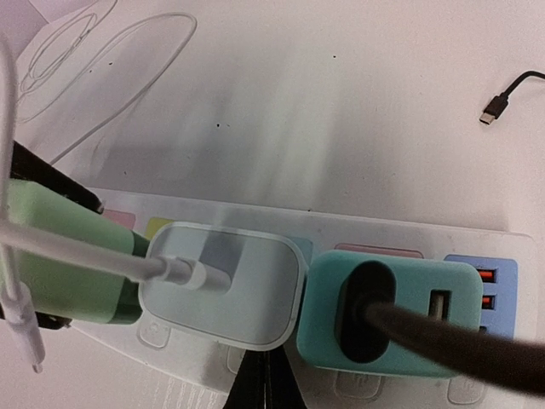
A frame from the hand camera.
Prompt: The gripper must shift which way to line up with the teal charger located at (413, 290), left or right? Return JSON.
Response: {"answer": "right"}

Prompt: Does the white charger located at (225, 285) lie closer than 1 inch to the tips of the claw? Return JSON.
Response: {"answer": false}

